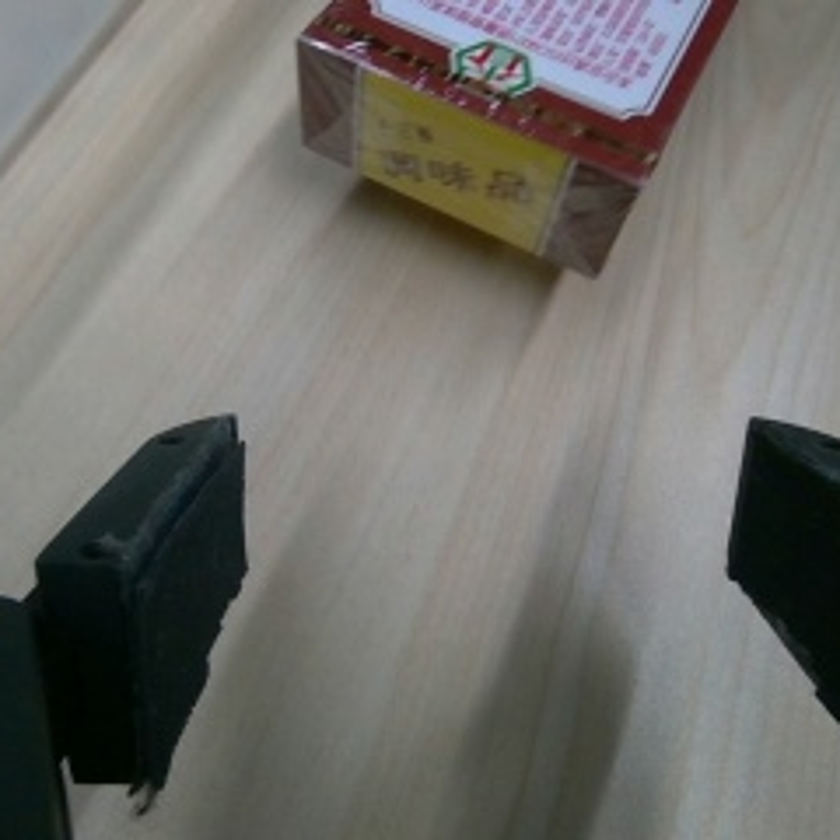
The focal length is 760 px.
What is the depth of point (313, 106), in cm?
13.6
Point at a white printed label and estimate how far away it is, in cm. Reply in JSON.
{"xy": [607, 43], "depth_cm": 12.9}
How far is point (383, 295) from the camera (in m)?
0.15
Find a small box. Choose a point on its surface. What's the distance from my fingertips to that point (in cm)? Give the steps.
Where the fingertips would meet: pixel (488, 470), depth ≈ 11.4 cm
Small box: pixel (498, 103), depth ≈ 12.3 cm
Forward = object depth − fingertip depth = 12.3 − 11.4 = 0.9 cm
Right of the fingertips ≈ 0.3 cm
Down from the fingertips ≈ -5.9 cm
Distance = √(forward² + right² + down²) = √(0.9² + 0.3² + (-5.9)²) = 6.0 cm
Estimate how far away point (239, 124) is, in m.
0.16
